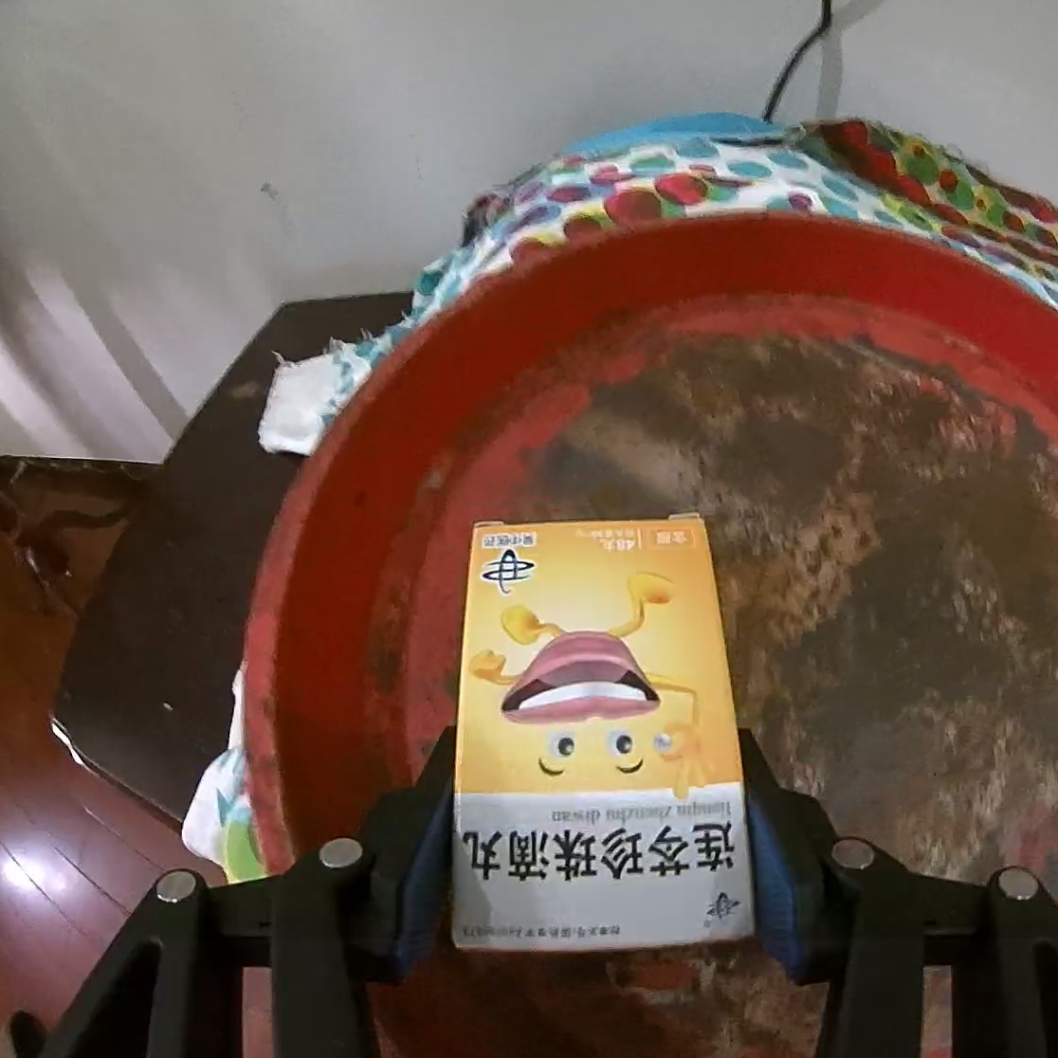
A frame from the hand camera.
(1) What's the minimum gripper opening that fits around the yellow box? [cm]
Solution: 4.9 cm or so.
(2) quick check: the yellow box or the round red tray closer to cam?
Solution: the yellow box
